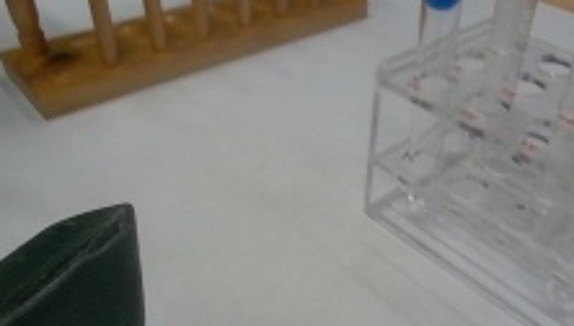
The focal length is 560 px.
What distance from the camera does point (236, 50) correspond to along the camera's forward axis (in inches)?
14.79

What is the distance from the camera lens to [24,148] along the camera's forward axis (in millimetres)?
302

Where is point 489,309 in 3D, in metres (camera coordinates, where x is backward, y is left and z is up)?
(-0.206, -0.078, -0.056)

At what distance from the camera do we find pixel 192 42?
365mm

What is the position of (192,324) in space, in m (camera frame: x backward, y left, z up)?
(-0.207, 0.034, -0.059)

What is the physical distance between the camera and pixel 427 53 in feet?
0.68

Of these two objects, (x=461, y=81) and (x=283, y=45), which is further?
(x=283, y=45)

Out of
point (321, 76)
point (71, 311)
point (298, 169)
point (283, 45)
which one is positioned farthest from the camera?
point (283, 45)

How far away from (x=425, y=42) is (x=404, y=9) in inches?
10.36

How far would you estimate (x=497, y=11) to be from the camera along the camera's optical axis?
0.22 metres

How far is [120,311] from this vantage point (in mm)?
79

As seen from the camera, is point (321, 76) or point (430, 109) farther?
point (321, 76)

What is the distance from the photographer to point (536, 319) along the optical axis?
200 millimetres

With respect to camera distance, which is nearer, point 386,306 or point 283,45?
point 386,306

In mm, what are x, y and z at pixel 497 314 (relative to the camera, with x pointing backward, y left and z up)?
(-204, -80, -58)

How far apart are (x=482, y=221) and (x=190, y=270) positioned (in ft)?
0.39

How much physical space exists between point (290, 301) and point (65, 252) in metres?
0.15

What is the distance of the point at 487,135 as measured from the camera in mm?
180

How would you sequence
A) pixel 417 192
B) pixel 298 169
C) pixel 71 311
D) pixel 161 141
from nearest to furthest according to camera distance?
pixel 71 311 → pixel 417 192 → pixel 298 169 → pixel 161 141

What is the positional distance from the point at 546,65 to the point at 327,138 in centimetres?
12.0

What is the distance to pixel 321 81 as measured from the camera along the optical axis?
35.5 cm

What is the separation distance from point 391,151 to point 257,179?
0.07m

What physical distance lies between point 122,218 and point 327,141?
22.5 cm
